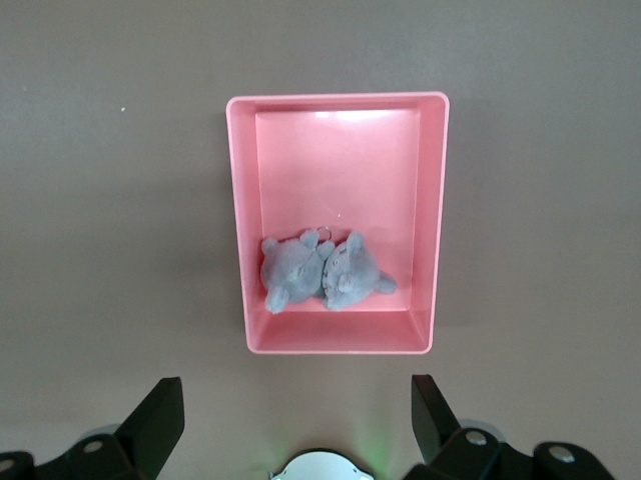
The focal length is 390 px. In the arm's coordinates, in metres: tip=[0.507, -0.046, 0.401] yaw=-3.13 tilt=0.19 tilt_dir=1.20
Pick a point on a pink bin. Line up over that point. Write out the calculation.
Pink bin: pixel (337, 160)
Spot straight below the gripper: (331, 202)
Error right in the image ≈ 0.008 m
Error up in the image ≈ 0.058 m
Image right, in the arm's axes = (cos(yaw), sin(yaw)) = (cos(-3.13), sin(-3.13)) = (-1.000, -0.012)
Image up, in the arm's axes = (-sin(yaw), cos(yaw)) = (0.012, -1.000)
Move = error right × image right + error up × image up = 0.008 × (-1.000, -0.012) + 0.058 × (0.012, -1.000) = (-0.007, -0.058) m
New position = tip + move = (0.507, -0.046) + (-0.007, -0.058) = (0.500, -0.104) m
Length of the move = √((-0.007)² + (-0.058)²) = 0.058 m
Already lined up (within 0.02 m)? 0.058 ≥ 0.02, so no
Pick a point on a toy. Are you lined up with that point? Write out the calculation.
Toy: pixel (323, 273)
Spot straight below the gripper: (331, 202)
Error right in the image ≈ -0.011 m
Error up in the image ≈ -0.091 m
Image right, in the arm's axes = (cos(yaw), sin(yaw)) = (cos(-3.13), sin(-3.13)) = (-1.000, -0.012)
Image up, in the arm's axes = (-sin(yaw), cos(yaw)) = (0.012, -1.000)
Move = error right × image right + error up × image up = -0.011 × (-1.000, -0.012) + (-0.091) × (0.012, -1.000) = (0.010, 0.091) m
New position = tip + move = (0.507, -0.046) + (0.010, 0.091) = (0.517, 0.045) m
Length of the move = √(0.010² + 0.091²) = 0.092 m
Lined up (within 0.02 m)? 0.092 ≥ 0.02, so no
